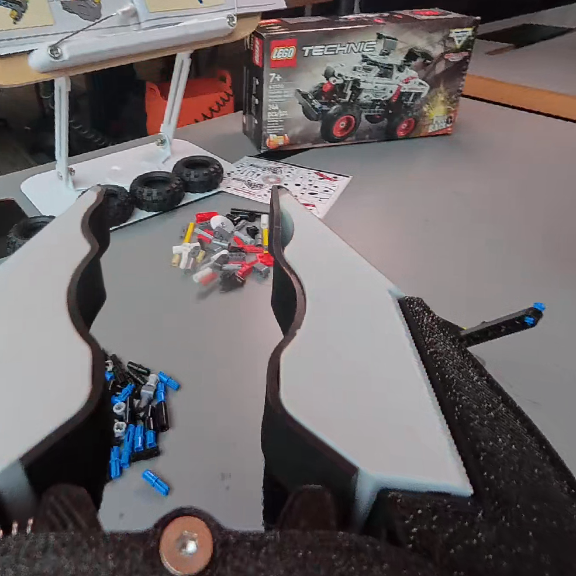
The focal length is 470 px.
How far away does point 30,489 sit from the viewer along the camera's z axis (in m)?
0.061

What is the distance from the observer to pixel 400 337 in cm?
9.1

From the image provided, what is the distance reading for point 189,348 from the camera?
323mm

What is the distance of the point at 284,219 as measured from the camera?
0.403ft

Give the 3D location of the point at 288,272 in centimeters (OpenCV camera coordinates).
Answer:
(-0.1, -0.4, 10.3)

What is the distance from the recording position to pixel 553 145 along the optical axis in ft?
2.130

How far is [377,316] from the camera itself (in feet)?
0.311

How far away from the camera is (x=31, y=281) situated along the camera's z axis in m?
0.089

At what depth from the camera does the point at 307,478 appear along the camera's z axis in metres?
0.077

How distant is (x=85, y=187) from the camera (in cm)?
47.9
